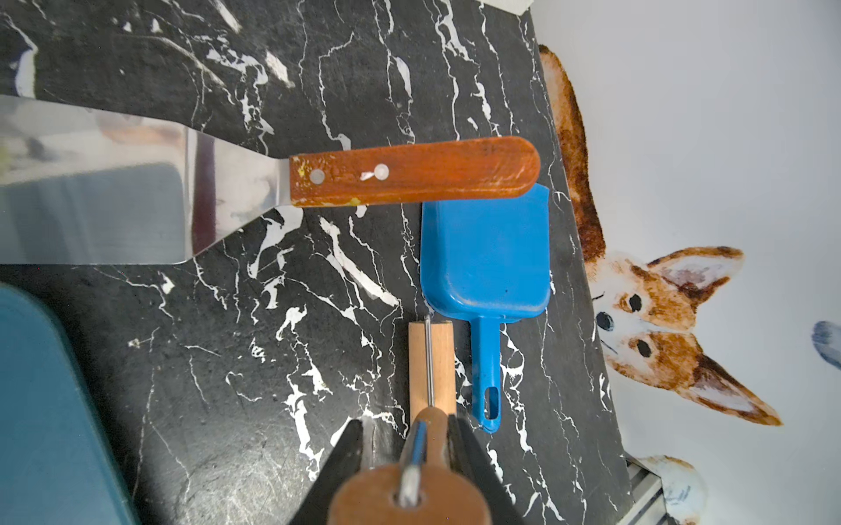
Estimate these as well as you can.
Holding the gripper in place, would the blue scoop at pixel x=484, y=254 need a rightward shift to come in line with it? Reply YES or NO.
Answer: NO
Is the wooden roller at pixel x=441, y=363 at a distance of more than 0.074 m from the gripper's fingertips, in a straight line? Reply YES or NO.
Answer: YES
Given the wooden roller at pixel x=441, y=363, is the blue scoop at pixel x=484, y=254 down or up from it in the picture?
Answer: up
